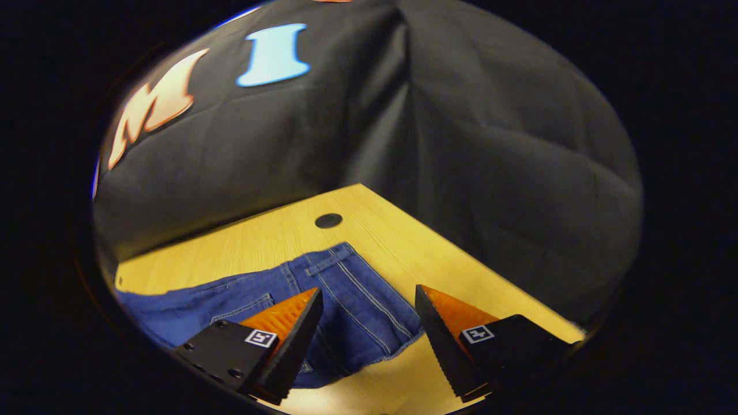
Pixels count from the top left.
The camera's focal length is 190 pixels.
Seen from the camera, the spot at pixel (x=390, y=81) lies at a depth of 447 mm.
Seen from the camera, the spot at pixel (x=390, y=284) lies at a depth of 199 mm.
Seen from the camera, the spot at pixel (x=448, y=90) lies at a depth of 420 mm.
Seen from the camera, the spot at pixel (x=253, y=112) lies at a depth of 280 mm.
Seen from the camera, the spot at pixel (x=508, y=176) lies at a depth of 433 mm.
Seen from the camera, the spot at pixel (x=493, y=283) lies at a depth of 191 mm.
